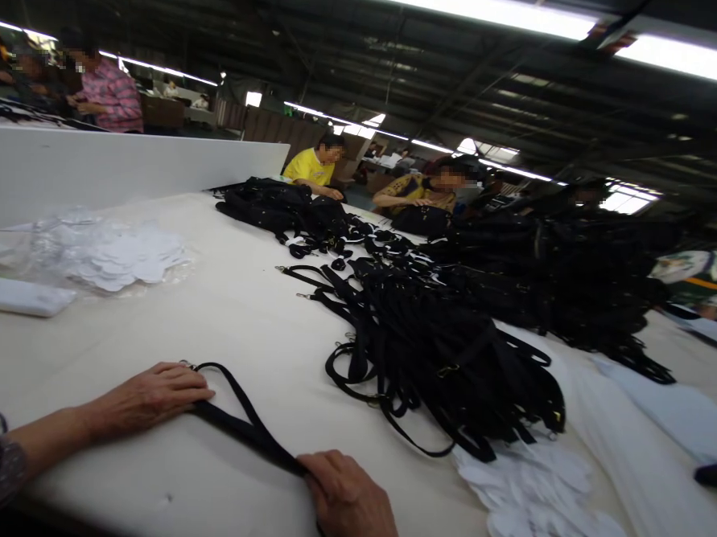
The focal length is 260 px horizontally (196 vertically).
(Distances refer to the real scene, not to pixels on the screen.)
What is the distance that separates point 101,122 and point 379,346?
8.750ft

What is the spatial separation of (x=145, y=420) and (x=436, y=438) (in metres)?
0.459

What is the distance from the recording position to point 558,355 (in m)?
0.934

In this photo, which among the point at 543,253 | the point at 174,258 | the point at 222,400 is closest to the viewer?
the point at 222,400

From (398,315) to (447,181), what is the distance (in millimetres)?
1345

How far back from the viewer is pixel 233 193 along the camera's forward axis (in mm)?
946

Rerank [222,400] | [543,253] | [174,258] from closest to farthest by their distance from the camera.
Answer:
[222,400] < [174,258] < [543,253]

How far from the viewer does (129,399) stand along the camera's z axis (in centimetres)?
27.2

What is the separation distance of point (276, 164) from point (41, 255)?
1376mm

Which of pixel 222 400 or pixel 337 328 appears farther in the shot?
pixel 337 328

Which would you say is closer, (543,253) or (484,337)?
(484,337)

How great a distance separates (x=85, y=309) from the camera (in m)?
0.371

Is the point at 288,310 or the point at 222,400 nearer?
the point at 222,400

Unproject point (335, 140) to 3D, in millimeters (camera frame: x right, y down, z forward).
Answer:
(-159, -1144, 1701)

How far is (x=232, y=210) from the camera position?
3.043 ft

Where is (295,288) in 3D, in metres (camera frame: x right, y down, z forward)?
(-0.179, 0.076, 0.703)

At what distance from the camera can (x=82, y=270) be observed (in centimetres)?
39.6

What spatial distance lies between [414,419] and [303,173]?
179.4cm

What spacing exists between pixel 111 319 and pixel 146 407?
9.23 inches

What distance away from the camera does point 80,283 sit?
0.405 metres

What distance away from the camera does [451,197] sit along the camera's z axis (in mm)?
1784

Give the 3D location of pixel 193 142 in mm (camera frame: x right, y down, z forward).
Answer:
(-517, -535, 700)

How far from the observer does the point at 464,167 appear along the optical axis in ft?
5.049
